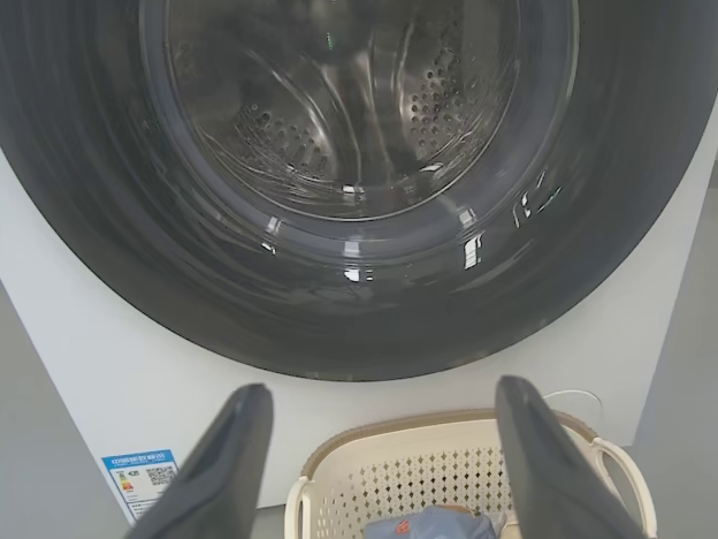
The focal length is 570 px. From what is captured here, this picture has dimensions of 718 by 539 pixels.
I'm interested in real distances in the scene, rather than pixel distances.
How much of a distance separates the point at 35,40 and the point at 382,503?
0.492m

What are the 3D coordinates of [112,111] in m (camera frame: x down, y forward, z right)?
(-0.102, 0.384, -0.160)

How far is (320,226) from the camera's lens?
47.7 centimetres

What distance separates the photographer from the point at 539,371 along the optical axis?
21.84 inches

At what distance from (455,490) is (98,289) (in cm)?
39.5

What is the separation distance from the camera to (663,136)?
390mm

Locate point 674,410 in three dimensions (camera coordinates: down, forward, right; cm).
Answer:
(18.5, 69.9, 41.1)

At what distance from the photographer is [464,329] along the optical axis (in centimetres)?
46.7

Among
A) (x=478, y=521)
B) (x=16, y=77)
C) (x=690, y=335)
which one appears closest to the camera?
(x=16, y=77)

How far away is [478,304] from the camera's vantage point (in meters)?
0.457

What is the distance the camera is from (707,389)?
2.373 ft

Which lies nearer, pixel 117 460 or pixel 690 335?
pixel 117 460

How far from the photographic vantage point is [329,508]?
54.6 cm

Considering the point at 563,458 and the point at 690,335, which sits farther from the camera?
the point at 690,335

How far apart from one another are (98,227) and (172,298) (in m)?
0.071

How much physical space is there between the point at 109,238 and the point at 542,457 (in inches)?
15.09

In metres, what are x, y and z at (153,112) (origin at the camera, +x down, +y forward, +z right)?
(-0.106, 0.401, -0.139)

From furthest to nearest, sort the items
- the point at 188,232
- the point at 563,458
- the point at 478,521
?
the point at 478,521 > the point at 188,232 > the point at 563,458

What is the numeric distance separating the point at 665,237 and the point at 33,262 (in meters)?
0.521

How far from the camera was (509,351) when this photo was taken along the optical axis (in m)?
0.542

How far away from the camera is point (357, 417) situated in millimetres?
555

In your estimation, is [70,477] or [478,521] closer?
[478,521]

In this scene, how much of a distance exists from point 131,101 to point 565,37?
30.0 centimetres
